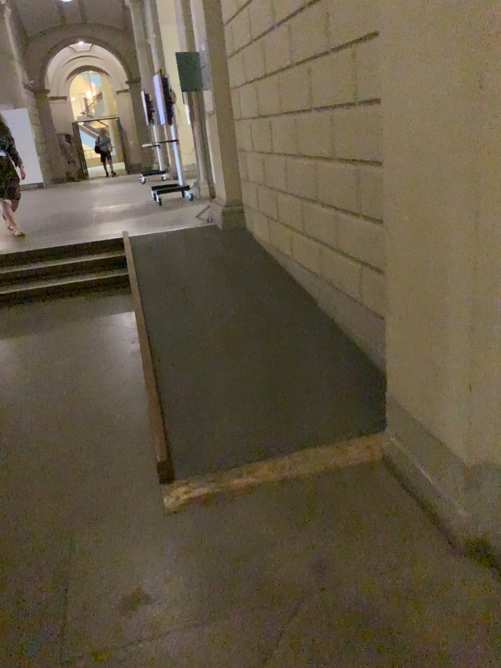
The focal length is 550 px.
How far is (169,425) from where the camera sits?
275cm

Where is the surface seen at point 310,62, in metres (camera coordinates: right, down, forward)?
(0.36, -1.54, 3.22)

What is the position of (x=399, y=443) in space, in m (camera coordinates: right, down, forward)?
(0.60, 0.47, 2.21)

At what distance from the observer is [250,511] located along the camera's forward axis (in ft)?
7.13

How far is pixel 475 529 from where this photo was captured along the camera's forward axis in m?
1.84

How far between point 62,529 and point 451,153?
1.93 metres

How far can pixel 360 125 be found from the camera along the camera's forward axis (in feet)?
8.95

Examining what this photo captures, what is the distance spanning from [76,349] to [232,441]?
190 cm

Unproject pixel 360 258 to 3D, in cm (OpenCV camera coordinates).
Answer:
(62, -38, 311)

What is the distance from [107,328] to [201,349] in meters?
1.29

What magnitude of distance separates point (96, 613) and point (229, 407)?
126cm

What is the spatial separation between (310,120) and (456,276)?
213 cm

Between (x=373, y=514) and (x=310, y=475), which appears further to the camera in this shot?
(x=310, y=475)

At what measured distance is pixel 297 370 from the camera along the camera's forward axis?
3131mm

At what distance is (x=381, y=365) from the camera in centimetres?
300

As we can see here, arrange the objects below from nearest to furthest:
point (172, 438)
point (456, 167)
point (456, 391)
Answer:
point (456, 167) → point (456, 391) → point (172, 438)

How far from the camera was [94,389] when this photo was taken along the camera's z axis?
340 cm

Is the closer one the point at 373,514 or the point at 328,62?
the point at 373,514

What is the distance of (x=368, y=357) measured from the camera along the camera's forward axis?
10.3 ft

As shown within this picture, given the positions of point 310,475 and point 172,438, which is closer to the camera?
point 310,475

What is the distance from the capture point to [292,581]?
1812 millimetres

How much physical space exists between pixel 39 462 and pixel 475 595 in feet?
6.48

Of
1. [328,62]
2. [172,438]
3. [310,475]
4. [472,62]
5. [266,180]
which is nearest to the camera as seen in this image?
[472,62]
